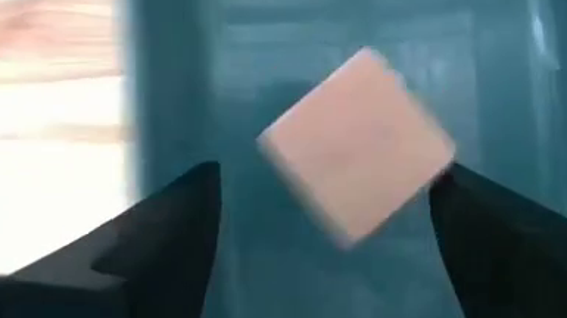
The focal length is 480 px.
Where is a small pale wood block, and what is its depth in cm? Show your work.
Location: (357, 145)
Edge pixels: (301, 195), (415, 99)
Span in the image = sqrt((415 - 301)**2 + (195 - 99)**2) = 149 px
Physical span ~ 3.0 cm
Distance = focal length * physical span / span in the image = 480 * 3.0 / 149 = 9.7 cm
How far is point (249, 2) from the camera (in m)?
0.161
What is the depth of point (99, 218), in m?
0.160
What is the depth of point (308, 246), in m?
0.156
